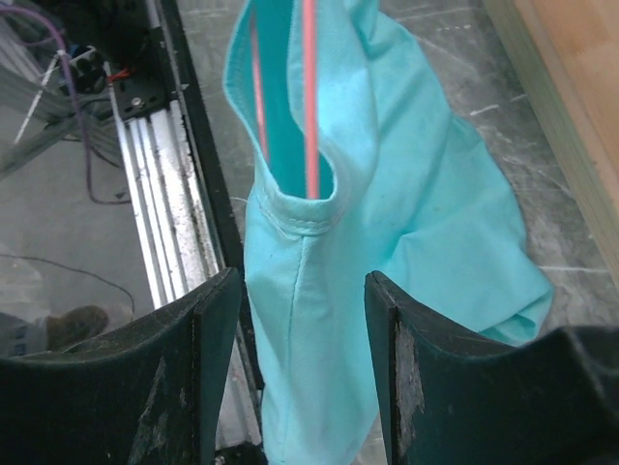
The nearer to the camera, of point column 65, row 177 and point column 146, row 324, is point column 146, row 324.
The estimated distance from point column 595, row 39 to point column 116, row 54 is 55 centimeters.
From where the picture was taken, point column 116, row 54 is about 47 centimeters away.
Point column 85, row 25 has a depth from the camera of 41 centimeters.
